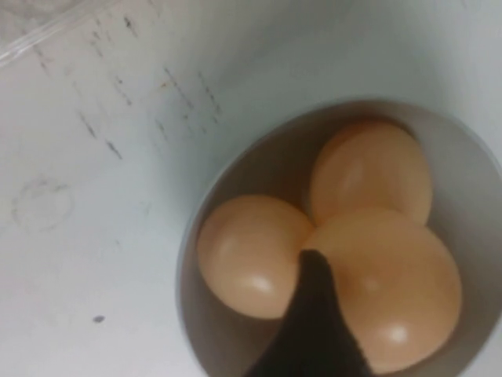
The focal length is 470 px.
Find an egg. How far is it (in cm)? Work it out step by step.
Pixel: (249, 241)
Endpoints: (232, 308), (267, 196)
Size in pixels = sqrt((267 - 232)^2 + (308 - 196)^2) = 117 px
Real size ≈ 4.3 cm
Distance from the camera = focal length * real size / size in pixels = 470 * 4.3 / 117 = 17.3 cm
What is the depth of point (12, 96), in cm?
18.9
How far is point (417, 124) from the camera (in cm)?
17.4
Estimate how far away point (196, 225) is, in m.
0.17
